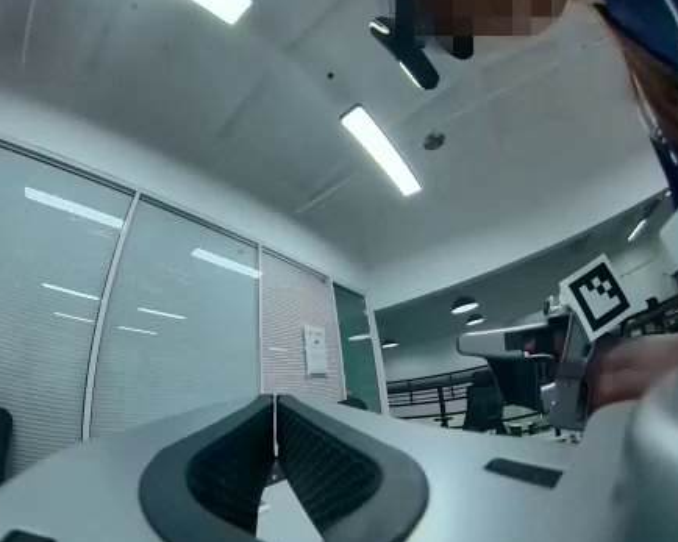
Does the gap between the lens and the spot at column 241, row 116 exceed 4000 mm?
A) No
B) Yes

A)

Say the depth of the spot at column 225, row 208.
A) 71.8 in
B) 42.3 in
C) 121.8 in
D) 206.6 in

A)

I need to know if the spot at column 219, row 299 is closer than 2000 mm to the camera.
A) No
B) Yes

B)

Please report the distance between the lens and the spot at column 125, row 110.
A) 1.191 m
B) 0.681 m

A)

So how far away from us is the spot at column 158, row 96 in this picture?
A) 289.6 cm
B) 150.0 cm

B)

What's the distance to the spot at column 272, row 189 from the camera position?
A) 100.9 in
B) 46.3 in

A)

